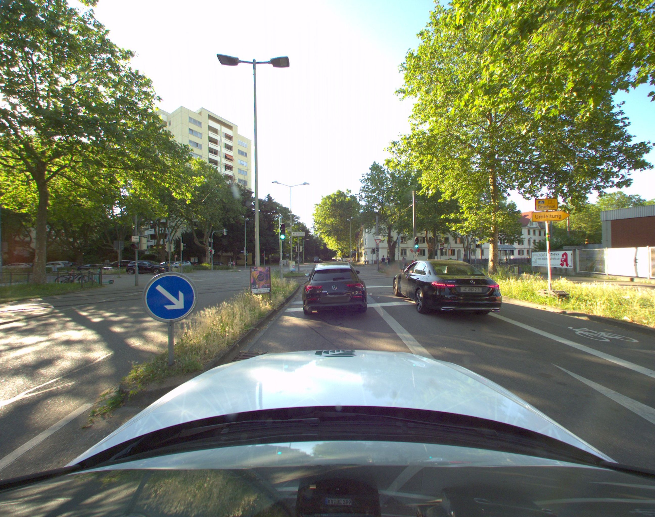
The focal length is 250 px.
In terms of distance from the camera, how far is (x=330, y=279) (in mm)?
6175

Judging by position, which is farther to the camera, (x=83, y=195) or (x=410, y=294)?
(x=83, y=195)

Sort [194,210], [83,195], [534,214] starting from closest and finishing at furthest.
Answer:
[534,214], [83,195], [194,210]

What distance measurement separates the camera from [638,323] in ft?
17.3

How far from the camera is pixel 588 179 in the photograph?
41.3 feet

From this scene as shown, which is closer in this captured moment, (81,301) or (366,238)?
(81,301)

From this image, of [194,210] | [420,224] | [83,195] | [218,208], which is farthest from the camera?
[218,208]

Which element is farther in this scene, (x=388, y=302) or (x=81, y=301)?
(x=81, y=301)

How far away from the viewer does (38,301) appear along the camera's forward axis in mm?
10150

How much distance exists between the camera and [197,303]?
3450 millimetres

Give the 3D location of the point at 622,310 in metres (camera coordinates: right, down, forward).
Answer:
(7.33, 1.33, 6.19)

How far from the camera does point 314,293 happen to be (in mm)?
5973

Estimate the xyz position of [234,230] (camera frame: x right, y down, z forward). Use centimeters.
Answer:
(-2330, -631, 5833)

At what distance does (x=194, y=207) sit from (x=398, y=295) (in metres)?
38.9

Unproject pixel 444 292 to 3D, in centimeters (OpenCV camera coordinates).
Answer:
(259, 82, 566)

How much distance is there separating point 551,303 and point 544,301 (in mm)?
238

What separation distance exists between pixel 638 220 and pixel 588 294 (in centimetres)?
1806

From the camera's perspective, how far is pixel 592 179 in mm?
14078

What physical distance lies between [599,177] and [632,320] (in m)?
12.8

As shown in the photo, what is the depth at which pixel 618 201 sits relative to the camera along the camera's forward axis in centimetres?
7760

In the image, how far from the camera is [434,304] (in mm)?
5845

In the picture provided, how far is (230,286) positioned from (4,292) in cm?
1048

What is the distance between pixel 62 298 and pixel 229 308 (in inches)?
439
